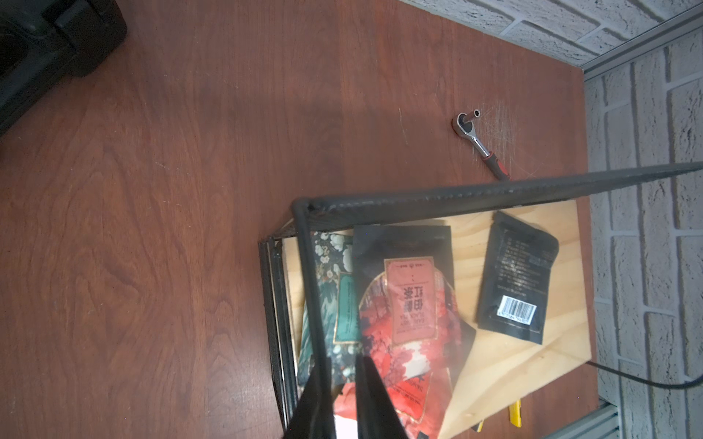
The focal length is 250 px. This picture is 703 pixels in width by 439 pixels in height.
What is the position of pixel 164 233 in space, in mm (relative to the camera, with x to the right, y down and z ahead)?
(-195, 12, 261)

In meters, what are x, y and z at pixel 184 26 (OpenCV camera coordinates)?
(-0.183, -0.206, 0.275)

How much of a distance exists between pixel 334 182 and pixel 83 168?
25.8 centimetres

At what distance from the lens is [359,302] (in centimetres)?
15.8

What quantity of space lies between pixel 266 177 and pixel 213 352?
0.640 feet

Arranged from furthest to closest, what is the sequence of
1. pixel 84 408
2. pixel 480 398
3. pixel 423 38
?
pixel 423 38
pixel 84 408
pixel 480 398

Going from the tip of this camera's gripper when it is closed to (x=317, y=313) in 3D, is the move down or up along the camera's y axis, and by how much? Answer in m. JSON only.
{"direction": "up", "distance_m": 0.023}

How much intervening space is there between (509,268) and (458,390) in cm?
9.7

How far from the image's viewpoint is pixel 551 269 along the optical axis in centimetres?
21.4

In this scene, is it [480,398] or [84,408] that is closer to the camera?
[480,398]

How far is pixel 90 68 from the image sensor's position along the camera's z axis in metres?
0.23

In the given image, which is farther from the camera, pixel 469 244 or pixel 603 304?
pixel 603 304

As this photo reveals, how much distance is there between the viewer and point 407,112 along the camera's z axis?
38.1 cm

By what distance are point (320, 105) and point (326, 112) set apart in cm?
1.1

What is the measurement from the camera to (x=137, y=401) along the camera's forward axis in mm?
248

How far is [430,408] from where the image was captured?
0.18m

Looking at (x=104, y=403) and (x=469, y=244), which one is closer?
(x=469, y=244)

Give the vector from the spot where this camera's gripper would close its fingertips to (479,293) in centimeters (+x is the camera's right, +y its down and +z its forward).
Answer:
(10.1, 0.1, 9.3)

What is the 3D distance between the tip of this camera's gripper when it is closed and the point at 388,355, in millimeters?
81

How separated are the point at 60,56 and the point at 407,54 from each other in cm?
39.8

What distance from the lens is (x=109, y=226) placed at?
0.24m

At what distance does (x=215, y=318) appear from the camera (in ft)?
0.90

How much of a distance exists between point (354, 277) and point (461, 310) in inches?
3.51

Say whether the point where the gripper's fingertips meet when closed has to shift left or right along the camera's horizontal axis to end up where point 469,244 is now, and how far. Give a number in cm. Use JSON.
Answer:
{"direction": "right", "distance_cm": 9.2}

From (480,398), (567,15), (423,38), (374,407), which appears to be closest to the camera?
(374,407)

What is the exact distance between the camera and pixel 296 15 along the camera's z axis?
12.79 inches

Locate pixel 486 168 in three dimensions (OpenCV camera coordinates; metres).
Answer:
(0.245, -0.089, 0.434)
